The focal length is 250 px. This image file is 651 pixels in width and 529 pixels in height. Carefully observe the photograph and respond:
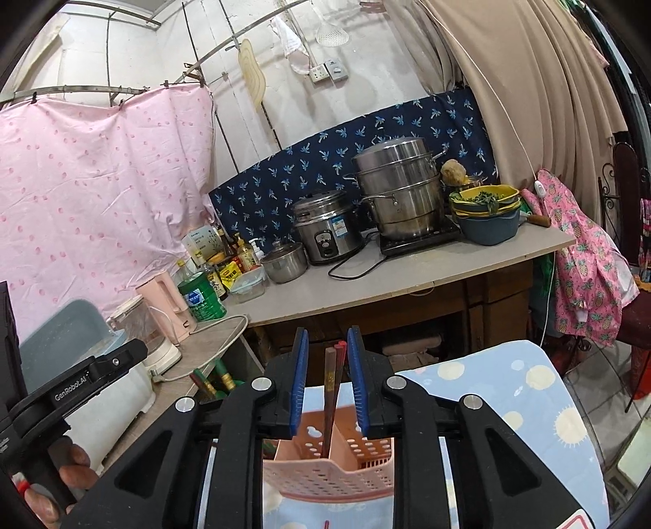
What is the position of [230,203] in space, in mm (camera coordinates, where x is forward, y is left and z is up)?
(1266, 522, 382)

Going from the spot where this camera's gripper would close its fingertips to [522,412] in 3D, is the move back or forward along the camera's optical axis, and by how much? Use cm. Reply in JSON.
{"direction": "forward", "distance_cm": 10.4}

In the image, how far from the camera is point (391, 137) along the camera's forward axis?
976 mm

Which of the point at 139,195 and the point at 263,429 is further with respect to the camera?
the point at 139,195

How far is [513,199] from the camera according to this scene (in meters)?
0.560

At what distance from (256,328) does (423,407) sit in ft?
2.934

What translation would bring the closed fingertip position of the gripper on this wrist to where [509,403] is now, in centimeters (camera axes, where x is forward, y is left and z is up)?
(12.9, -26.4, -15.3)

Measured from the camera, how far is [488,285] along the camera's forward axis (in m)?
0.683

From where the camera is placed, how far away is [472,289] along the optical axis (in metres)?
0.721

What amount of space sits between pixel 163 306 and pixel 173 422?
815 mm

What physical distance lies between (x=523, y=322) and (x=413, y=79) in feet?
3.965

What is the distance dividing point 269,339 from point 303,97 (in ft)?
3.824

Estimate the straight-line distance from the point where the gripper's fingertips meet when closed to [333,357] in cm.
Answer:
6.9

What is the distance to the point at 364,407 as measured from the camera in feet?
0.226

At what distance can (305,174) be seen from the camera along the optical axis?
1.123 metres

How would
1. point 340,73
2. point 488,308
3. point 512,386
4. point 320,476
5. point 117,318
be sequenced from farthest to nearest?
1. point 340,73
2. point 488,308
3. point 117,318
4. point 512,386
5. point 320,476

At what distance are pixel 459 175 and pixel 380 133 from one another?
411 millimetres

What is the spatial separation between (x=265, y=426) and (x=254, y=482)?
0.021 meters

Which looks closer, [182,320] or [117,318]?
[117,318]

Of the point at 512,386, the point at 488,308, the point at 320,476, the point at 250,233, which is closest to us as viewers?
the point at 320,476

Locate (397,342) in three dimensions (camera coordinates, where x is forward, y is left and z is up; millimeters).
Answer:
(1099, -324, -314)

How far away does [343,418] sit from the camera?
0.239 meters

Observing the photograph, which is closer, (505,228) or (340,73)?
(505,228)

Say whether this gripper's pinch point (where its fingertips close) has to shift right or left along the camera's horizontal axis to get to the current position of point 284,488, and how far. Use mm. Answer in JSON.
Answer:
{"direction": "left", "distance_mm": 58}

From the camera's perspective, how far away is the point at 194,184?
1.093 m

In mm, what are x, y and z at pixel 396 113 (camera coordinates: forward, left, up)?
(922, -309, 708)

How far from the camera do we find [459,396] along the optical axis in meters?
0.317
